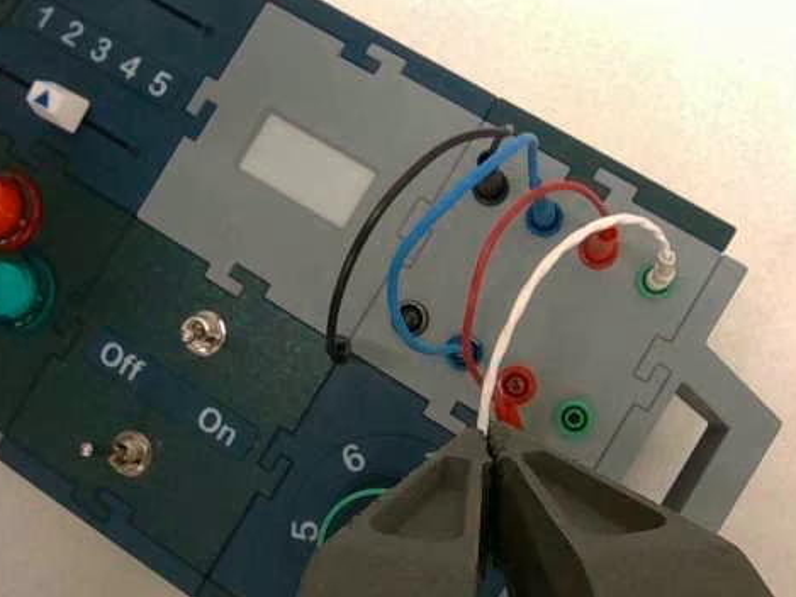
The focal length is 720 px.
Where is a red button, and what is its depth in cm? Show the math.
Location: (2, 199)
Opposite edges: (2, 173), (2, 248)
Span in pixels = 248 - 173 = 75 px
Physical span ~ 2.9 cm
Distance from the camera = focal length * physical span / span in pixels = 720 * 2.9 / 75 = 27.8 cm
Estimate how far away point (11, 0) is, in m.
0.293
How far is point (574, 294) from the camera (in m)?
0.258
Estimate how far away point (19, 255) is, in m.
0.285
